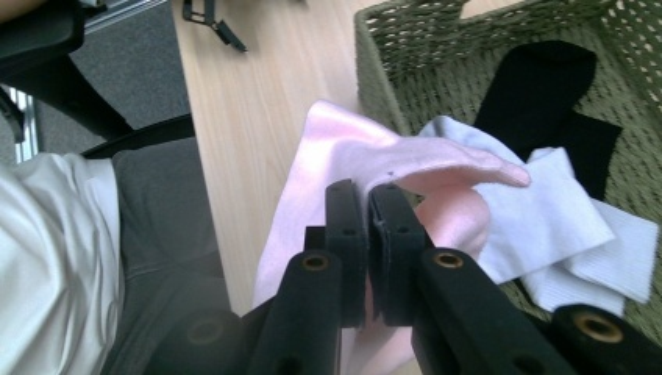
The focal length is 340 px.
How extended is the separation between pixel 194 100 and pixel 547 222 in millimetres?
372

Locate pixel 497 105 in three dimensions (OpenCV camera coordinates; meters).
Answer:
(0.160, -0.078, 0.324)

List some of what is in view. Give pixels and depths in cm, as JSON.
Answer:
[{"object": "black sock", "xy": [539, 83], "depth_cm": 31.6}]

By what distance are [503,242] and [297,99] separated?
0.806 ft

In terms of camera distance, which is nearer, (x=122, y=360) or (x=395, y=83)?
(x=395, y=83)

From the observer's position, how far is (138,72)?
122.7 centimetres

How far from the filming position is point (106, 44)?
127.2 centimetres

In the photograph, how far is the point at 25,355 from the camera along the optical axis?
32.1cm

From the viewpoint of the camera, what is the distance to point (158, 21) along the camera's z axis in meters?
1.27

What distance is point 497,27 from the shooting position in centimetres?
30.7

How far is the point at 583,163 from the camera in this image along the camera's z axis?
0.30 meters

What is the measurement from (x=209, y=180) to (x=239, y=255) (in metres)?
0.09

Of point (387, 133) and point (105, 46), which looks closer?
point (387, 133)

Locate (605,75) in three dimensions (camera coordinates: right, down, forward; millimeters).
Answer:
(264, -107, 324)

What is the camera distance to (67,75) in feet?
1.56

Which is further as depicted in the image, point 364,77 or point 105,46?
point 105,46

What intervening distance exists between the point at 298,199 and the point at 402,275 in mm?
91

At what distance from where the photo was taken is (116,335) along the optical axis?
39.7 cm
